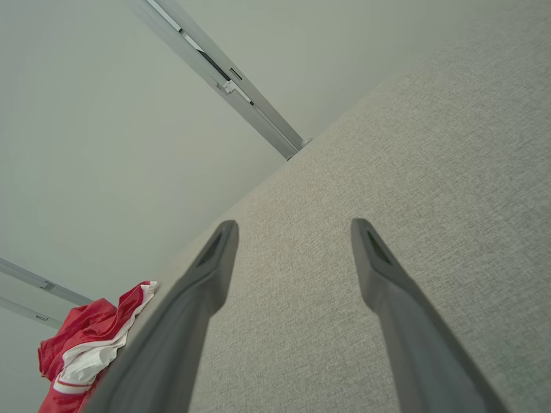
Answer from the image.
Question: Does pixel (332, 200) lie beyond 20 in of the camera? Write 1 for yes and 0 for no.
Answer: 0

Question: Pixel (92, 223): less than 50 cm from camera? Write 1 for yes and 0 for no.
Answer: 0

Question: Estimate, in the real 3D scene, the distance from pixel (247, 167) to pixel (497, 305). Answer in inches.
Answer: 28.8

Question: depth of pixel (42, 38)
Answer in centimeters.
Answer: 62.0

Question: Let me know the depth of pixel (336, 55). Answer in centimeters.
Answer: 67.0

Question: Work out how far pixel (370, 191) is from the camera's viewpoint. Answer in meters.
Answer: 0.264

